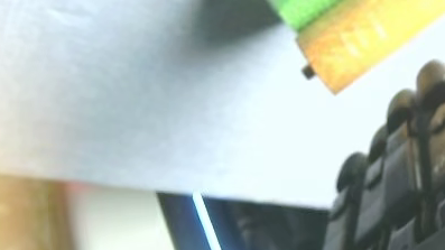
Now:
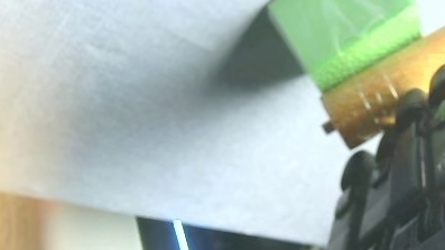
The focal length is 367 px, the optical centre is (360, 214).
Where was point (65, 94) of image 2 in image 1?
[39, 66]
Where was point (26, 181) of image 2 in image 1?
[22, 161]
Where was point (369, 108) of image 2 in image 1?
[347, 42]
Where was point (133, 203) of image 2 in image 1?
[136, 177]
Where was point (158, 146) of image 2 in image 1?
[147, 114]
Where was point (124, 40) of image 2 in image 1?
[87, 0]
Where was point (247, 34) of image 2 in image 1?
out of view
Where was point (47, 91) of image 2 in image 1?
[20, 64]
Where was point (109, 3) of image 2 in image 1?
out of view
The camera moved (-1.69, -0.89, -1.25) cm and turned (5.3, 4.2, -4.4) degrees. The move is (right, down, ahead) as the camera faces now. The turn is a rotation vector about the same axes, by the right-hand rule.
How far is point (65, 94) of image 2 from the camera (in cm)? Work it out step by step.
In image 1: (39, 66)
Lens distortion: too large to triangulate
Depth by eye ≈ 19.3 cm
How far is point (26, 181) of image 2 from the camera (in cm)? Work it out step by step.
In image 1: (22, 161)
Lens distortion: too large to triangulate
Depth by eye ≈ 22.3 cm
